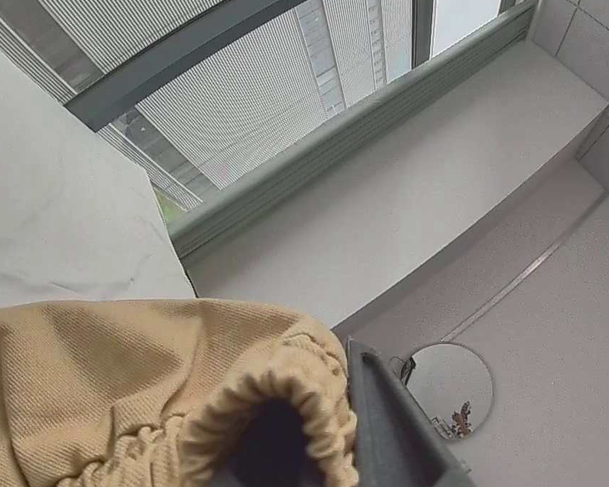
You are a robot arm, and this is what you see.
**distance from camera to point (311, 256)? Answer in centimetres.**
About 215.3 centimetres from the camera.

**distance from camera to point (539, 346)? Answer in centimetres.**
About 241.8 centimetres from the camera.

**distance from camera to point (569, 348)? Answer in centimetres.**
About 236.2 centimetres from the camera.

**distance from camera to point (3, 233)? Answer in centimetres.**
About 57.9 centimetres from the camera.

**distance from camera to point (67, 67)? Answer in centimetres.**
About 109.9 centimetres from the camera.

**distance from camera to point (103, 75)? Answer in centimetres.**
About 121.0 centimetres from the camera.

